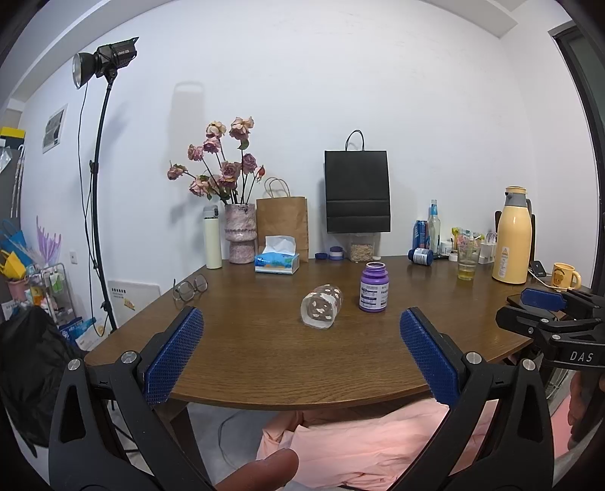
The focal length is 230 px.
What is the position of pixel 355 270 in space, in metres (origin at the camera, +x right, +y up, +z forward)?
(0.196, -0.107, 0.812)

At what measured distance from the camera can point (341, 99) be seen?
0.916 metres

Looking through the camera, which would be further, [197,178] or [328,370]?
[197,178]

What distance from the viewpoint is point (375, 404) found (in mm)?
301

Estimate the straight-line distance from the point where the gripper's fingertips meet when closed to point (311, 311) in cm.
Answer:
30.2

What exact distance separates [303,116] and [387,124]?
0.391 metres

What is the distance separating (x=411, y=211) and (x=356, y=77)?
70.4 cm

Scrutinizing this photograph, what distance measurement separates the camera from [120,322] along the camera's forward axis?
3.436 feet

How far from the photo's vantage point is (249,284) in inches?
26.09

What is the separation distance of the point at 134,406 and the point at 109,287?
4.876 ft

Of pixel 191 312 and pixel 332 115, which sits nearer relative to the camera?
pixel 191 312

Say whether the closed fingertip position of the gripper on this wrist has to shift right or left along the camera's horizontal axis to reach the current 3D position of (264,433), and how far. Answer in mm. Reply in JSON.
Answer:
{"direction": "left", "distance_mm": 62}

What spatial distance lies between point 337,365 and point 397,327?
0.163 meters

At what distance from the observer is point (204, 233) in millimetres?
815

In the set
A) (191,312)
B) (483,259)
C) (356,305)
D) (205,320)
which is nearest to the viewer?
(191,312)

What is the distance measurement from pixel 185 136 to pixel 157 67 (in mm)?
565

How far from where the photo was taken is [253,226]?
3.003ft

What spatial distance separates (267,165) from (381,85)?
694mm

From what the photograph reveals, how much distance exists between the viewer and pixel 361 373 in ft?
0.905

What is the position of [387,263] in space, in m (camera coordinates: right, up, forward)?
(0.341, -0.093, 0.873)

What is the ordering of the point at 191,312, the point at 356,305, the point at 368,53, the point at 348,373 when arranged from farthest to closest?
the point at 368,53 > the point at 356,305 > the point at 348,373 > the point at 191,312

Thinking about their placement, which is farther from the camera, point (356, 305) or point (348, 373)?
point (356, 305)

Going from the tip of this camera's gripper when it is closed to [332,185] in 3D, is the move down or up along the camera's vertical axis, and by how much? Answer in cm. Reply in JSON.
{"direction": "up", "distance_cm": 24.3}

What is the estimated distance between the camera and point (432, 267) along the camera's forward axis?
786mm

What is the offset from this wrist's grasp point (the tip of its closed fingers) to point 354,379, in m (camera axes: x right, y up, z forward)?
(0.072, -0.151, 0.135)

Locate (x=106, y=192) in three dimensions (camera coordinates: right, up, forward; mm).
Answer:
(-1094, 271, 953)

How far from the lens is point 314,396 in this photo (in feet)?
0.779
